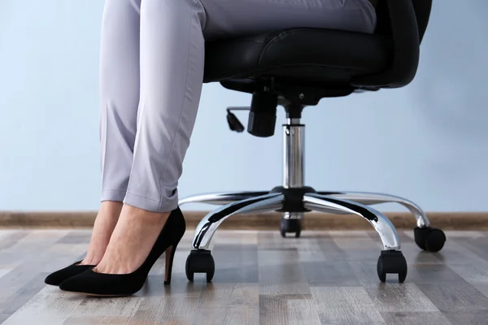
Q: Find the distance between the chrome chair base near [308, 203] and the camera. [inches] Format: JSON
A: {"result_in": 108}
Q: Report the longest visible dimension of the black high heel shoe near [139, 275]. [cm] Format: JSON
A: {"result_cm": 27}
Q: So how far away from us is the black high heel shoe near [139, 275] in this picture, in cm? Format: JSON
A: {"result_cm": 218}
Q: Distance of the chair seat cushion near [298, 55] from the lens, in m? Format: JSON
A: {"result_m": 2.26}
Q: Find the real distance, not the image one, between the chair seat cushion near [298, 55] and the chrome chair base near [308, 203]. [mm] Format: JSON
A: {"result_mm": 581}
